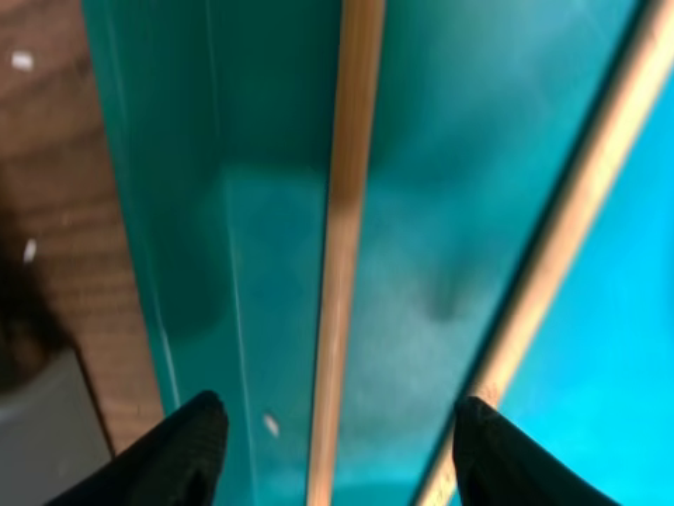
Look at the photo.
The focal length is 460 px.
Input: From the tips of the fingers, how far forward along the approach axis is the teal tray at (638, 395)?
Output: 18 millimeters
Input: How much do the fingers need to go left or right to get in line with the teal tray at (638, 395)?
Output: 77 millimeters right
